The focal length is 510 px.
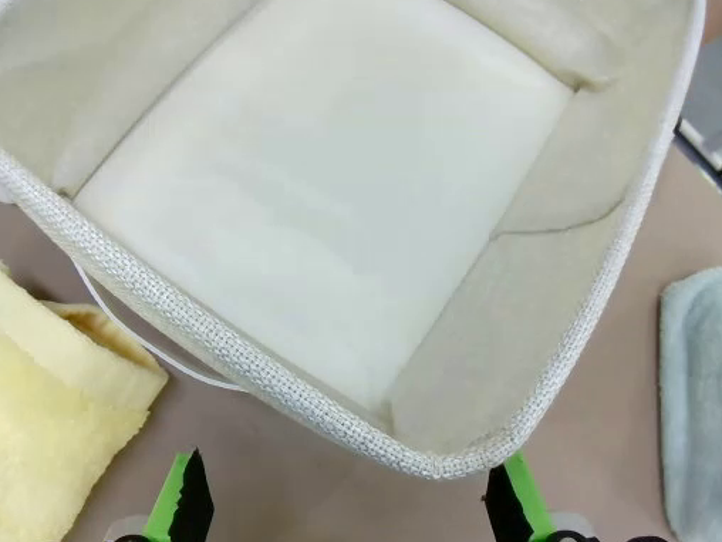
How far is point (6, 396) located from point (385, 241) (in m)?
0.194

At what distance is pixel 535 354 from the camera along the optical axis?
14.2 cm

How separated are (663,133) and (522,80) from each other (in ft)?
0.568

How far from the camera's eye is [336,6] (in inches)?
11.96

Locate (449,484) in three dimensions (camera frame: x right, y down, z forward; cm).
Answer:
(4.6, 10.9, 24.8)

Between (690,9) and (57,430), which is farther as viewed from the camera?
(690,9)

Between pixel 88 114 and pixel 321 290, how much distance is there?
14.7cm

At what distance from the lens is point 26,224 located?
24.2 cm

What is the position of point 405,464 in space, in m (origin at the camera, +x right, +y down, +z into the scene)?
(0.011, 0.045, 0.116)

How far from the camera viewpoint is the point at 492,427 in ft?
0.428

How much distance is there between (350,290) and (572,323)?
0.141m

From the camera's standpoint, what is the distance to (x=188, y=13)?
0.239 m

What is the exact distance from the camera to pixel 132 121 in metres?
0.257

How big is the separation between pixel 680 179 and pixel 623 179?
22.1 centimetres

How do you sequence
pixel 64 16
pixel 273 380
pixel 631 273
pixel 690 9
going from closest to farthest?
pixel 273 380
pixel 64 16
pixel 690 9
pixel 631 273

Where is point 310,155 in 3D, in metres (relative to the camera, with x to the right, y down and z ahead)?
(-0.027, -0.063, 0.276)

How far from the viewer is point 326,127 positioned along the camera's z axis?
28.2cm

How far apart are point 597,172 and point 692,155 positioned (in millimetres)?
1737

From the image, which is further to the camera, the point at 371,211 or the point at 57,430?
the point at 371,211

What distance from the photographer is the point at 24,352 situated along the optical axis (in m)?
0.164

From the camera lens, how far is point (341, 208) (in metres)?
0.271

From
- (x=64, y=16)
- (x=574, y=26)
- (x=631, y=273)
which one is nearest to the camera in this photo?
(x=64, y=16)
